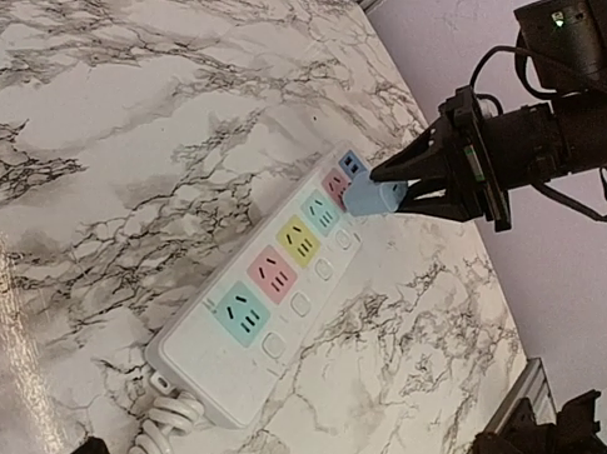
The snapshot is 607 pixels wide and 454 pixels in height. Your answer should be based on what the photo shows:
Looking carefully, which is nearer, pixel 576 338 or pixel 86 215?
pixel 86 215

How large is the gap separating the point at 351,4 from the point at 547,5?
55.3 centimetres

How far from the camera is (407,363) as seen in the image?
0.406 meters

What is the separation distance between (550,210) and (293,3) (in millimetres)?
503

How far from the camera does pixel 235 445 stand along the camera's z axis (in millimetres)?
260

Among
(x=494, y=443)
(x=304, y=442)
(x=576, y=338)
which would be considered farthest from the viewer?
(x=576, y=338)

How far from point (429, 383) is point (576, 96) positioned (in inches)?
12.39

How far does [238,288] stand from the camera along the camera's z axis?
278mm

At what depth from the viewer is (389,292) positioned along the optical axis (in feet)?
1.413

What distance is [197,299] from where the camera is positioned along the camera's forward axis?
255 mm

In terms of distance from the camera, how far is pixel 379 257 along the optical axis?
17.38 inches

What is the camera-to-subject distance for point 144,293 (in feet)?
0.867

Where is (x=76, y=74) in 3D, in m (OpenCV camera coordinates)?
(-0.180, -0.124, 0.291)

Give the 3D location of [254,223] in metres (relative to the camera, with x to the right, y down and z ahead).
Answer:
(-0.041, -0.003, 0.350)

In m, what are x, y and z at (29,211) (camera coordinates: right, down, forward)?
(-0.175, -0.011, 0.232)

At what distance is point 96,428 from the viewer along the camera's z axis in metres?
0.208

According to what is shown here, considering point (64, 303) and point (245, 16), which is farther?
point (245, 16)

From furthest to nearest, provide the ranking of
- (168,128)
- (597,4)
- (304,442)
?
(168,128) > (304,442) > (597,4)

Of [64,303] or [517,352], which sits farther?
[517,352]

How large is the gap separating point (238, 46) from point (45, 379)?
37.5 centimetres

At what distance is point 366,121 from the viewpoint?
1.759 ft

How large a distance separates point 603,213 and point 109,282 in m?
0.653

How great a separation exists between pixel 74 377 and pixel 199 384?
7.6cm
